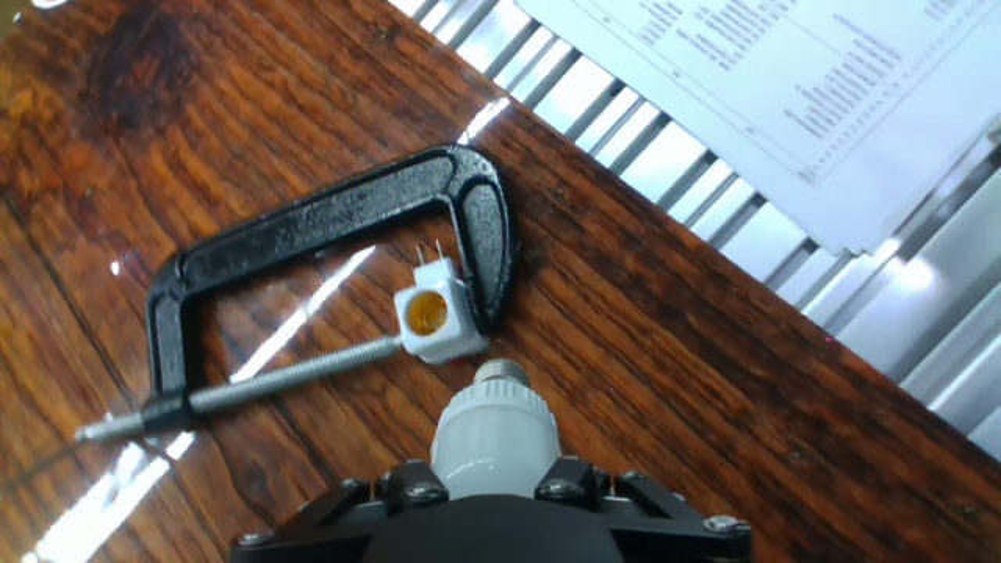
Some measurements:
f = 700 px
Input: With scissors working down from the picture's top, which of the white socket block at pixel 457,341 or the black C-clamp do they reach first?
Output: the black C-clamp
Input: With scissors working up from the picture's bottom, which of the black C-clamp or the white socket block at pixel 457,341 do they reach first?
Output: the white socket block
